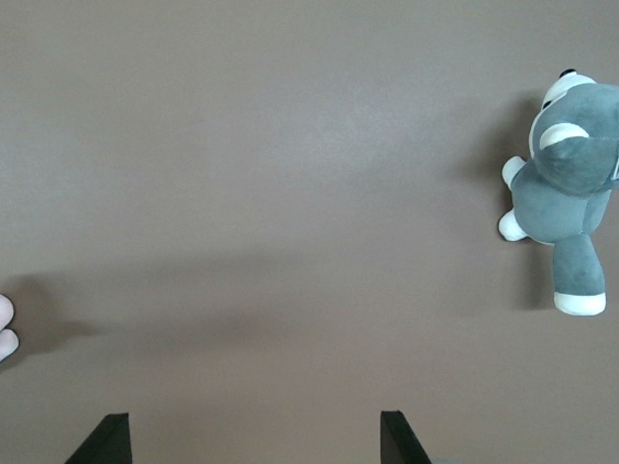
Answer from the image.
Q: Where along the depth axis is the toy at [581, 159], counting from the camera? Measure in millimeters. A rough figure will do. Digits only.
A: 427
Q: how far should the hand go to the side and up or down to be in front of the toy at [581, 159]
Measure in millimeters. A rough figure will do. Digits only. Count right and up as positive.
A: 314, 133
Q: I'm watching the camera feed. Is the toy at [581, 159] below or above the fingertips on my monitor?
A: above
